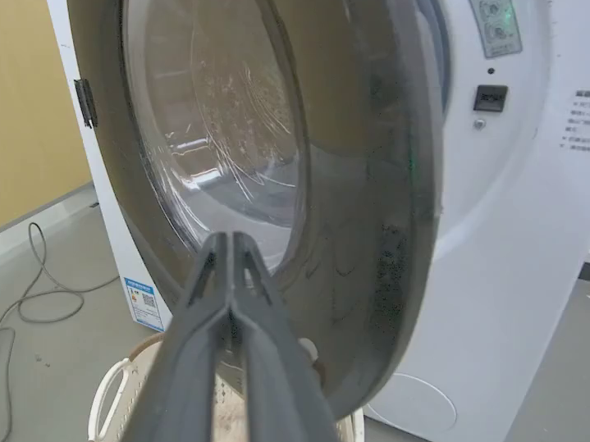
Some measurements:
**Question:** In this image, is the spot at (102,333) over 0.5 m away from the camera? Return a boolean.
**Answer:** True

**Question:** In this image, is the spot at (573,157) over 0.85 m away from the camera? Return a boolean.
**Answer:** False

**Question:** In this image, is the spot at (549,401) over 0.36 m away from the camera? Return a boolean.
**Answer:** True

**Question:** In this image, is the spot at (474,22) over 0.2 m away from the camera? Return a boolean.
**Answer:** True

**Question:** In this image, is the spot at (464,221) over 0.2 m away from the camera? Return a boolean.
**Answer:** True

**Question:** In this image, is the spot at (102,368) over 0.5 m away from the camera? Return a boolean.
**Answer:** True

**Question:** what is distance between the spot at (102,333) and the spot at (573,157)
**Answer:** Roughly 0.774 m.

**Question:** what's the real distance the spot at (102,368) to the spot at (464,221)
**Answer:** Roughly 0.630 m.

